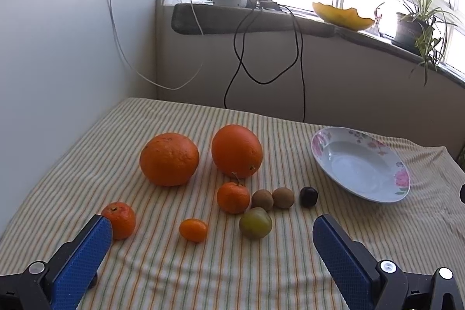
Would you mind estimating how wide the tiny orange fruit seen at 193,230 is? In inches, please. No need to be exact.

approx. 1 in

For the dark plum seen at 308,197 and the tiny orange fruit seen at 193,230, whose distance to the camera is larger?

the dark plum

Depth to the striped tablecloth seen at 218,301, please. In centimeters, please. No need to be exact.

approx. 18 cm

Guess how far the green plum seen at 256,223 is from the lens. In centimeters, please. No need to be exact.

approx. 22 cm

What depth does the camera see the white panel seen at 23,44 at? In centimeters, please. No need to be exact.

approx. 20 cm

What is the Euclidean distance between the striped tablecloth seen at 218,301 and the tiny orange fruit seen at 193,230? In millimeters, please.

approx. 74 mm

